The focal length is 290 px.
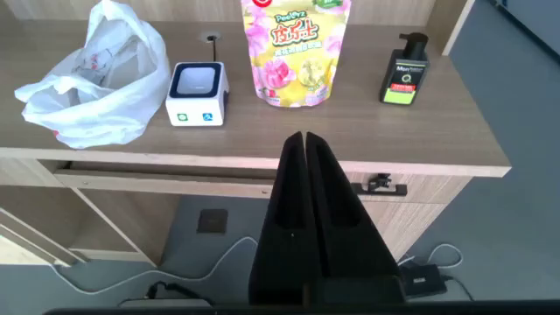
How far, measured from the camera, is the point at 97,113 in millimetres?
455

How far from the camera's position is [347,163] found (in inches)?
18.22

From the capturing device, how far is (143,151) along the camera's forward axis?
460 mm

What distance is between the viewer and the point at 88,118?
451 millimetres
